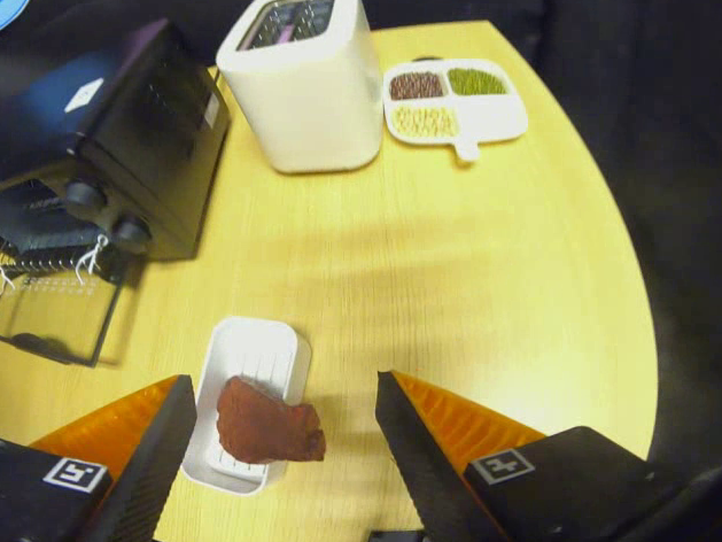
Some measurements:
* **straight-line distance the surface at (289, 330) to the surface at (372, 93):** 26.1 cm
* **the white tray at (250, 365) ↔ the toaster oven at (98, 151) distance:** 22.4 cm
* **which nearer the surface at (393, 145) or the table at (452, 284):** the table at (452, 284)
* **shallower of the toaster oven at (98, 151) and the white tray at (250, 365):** the toaster oven
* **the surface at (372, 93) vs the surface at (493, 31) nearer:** the surface at (372, 93)
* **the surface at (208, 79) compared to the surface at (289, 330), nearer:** the surface at (289, 330)
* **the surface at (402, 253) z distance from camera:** 32.9 cm
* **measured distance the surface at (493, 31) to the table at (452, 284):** 48.8 cm
